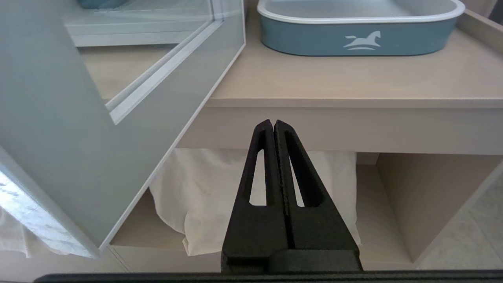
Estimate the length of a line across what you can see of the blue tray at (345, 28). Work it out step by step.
True size ≈ 31.0 cm
Edges: (260, 28), (453, 28)
Apparent size = 453 - 260 = 193 px
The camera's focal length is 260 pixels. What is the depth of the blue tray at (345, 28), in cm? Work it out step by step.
Depth = focal length × true size / apparent size = 260 × 31.0 / 193 = 41.8 cm
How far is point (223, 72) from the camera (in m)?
0.370
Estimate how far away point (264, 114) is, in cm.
35.7
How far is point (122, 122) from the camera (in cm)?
17.8
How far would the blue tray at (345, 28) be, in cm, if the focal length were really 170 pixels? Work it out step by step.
Depth = focal length × true size / apparent size = 170 × 31.0 / 193 = 27.3 cm
